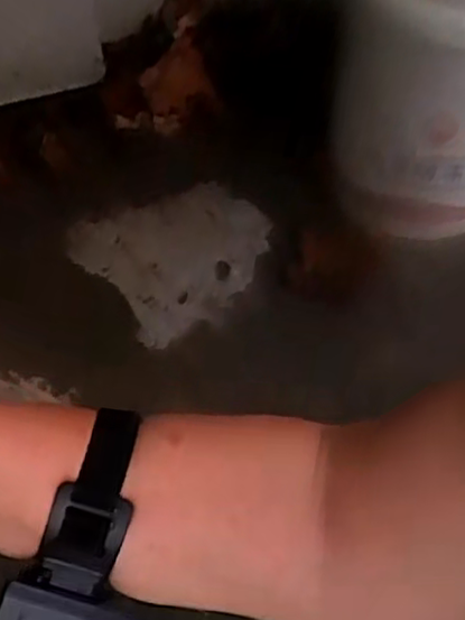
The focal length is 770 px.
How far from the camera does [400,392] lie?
1.04m

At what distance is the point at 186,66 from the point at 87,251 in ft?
0.97

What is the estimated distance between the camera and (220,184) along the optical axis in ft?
3.76

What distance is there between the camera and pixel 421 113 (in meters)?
0.93

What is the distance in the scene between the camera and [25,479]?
1.113 feet

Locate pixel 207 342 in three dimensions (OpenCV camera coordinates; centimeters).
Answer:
(-3.3, 4.6, 101.0)

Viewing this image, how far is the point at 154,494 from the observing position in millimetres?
349

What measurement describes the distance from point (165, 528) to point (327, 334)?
2.281 ft

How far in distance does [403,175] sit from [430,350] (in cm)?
23.2

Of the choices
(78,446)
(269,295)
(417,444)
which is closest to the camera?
(417,444)

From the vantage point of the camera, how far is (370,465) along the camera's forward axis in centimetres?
32.2

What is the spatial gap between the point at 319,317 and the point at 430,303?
0.477 ft

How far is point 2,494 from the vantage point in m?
0.34

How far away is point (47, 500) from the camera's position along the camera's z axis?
33.9 centimetres

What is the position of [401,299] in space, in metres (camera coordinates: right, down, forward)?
(0.219, -0.008, 1.022)

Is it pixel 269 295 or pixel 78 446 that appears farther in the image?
pixel 269 295

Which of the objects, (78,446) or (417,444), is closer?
(417,444)

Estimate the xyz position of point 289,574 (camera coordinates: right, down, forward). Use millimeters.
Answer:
(27, 126, 351)

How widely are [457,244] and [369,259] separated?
0.384 ft

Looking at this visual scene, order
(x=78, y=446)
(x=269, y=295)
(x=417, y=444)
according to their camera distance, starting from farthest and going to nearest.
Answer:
(x=269, y=295), (x=78, y=446), (x=417, y=444)

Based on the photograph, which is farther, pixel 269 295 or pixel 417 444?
pixel 269 295

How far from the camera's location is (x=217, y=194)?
1.13m

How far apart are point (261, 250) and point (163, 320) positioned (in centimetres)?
16.1
